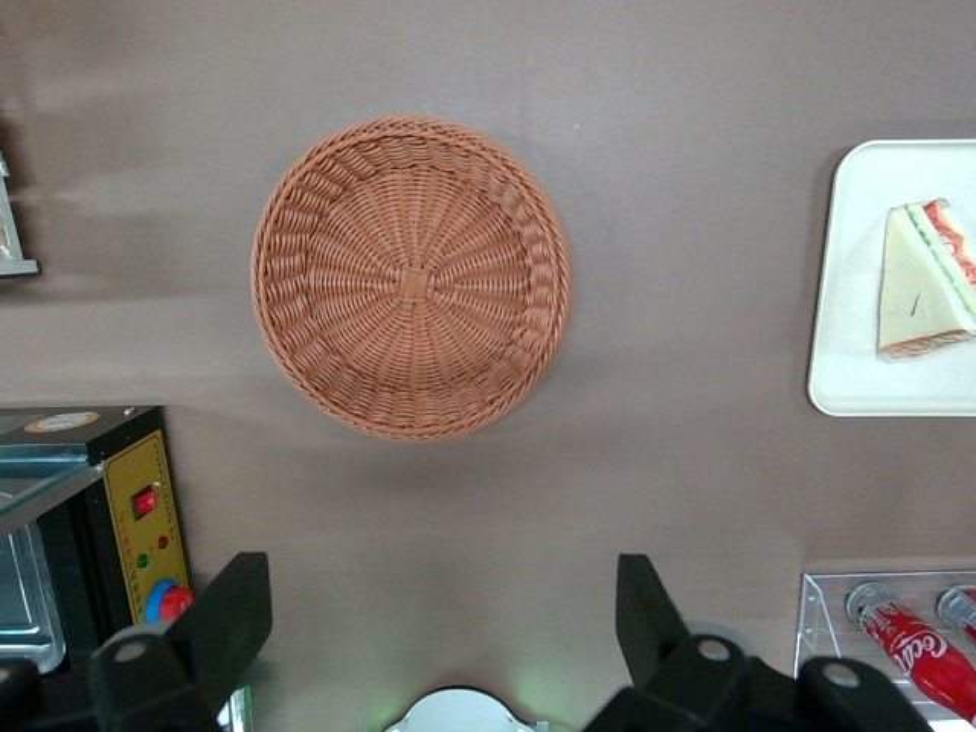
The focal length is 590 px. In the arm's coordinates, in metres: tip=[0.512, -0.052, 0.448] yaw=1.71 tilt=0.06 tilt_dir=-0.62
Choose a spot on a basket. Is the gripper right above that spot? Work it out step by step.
Basket: at (412, 263)
Spot straight below the gripper: (496, 334)
Error right in the picture ~ -0.080 m
Error up in the picture ~ 0.071 m
Picture right, in the arm's axes = (cos(yaw), sin(yaw)) = (cos(1.71), sin(1.71)) = (-0.139, 0.990)
Picture up, in the arm's axes = (-sin(yaw), cos(yaw)) = (-0.990, -0.139)
Move = error right * picture right + error up * picture up = -0.080 * (-0.139, 0.990) + 0.071 * (-0.990, -0.139) = (-0.059, -0.089) m
Goal = tip + move = (0.512, -0.052) + (-0.059, -0.089) = (0.453, -0.141) m
Distance to move = sqrt((-0.059)**2 + (-0.089)**2) = 0.107 m
Lined up (within 0.02 m)? 0.107 >= 0.02, so no
